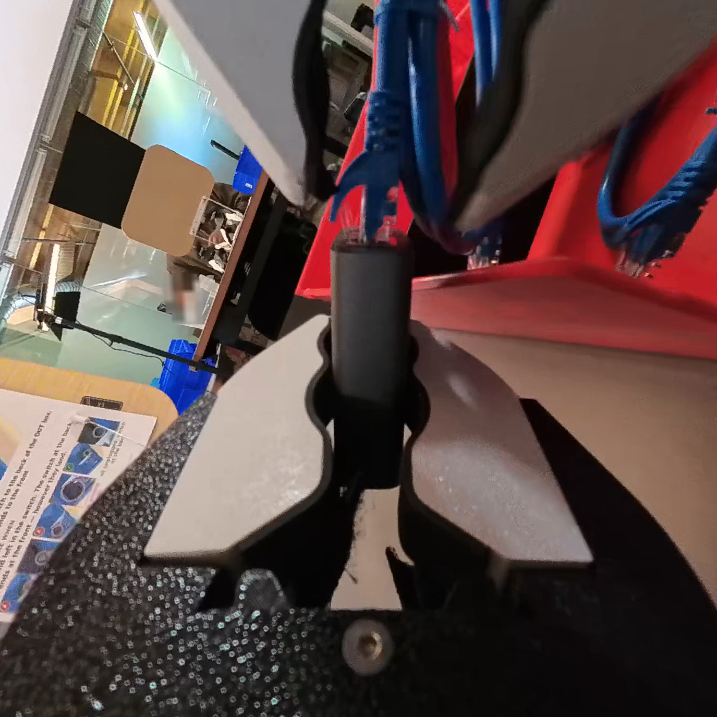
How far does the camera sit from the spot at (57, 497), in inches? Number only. 15.5
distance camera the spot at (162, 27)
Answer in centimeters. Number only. 328.8
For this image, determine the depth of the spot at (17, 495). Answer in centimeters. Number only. 38.7
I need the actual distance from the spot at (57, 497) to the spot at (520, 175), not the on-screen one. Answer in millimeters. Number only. 472
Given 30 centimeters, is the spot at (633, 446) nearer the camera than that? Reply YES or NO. YES
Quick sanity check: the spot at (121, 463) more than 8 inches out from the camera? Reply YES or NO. YES
